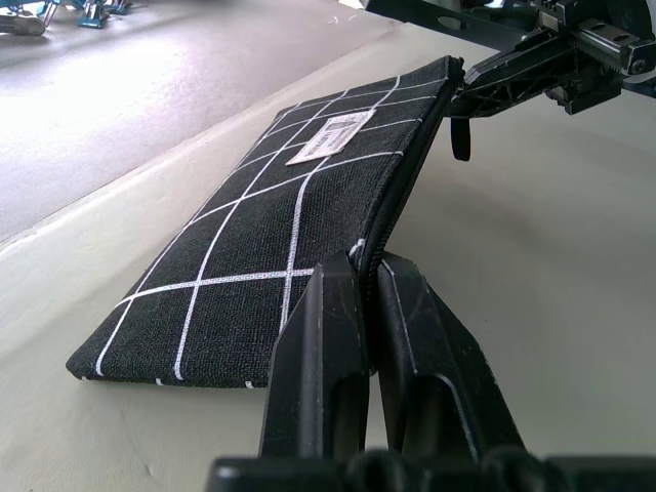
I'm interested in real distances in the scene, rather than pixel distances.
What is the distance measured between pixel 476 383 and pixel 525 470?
0.01 meters

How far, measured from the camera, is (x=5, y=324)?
160 mm

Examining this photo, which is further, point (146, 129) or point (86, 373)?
point (146, 129)

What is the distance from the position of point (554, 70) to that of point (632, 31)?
0.03 meters

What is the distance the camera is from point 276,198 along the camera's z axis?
0.513 ft

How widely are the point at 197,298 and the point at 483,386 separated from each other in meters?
0.10

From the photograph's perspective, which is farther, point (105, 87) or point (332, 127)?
point (105, 87)

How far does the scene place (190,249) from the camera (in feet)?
0.52

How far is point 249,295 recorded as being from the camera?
4.91 inches

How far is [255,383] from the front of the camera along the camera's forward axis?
10.9 cm

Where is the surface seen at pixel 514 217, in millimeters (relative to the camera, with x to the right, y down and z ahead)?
(119, -19, 261)

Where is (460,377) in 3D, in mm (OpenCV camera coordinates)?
(20, 20, 61)

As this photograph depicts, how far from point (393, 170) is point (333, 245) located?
28 mm

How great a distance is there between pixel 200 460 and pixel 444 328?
10.7 cm

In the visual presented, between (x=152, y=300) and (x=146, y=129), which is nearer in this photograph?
(x=152, y=300)

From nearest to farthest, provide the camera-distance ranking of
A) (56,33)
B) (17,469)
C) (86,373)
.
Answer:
(17,469), (86,373), (56,33)

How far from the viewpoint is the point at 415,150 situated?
12.6cm

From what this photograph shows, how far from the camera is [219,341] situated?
0.12 metres

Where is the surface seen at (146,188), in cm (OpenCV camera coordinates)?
(-10.5, -3.4, 23.1)

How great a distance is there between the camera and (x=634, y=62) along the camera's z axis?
0.17 metres

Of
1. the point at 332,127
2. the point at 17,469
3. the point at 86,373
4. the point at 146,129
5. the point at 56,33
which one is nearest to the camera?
the point at 17,469

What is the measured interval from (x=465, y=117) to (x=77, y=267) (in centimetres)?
21.1

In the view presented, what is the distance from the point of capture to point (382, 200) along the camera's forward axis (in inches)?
4.28
